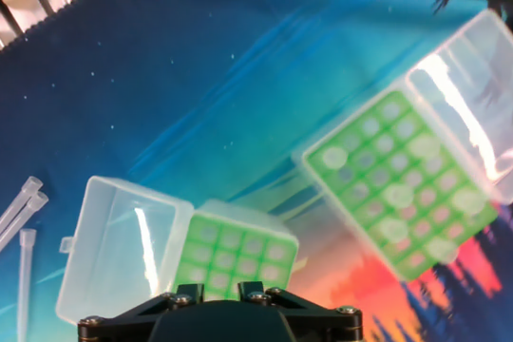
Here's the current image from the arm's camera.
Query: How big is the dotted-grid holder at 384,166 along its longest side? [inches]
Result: 4.8 in
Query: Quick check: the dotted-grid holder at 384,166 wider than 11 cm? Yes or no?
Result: no
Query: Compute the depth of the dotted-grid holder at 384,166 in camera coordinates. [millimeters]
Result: 316 mm
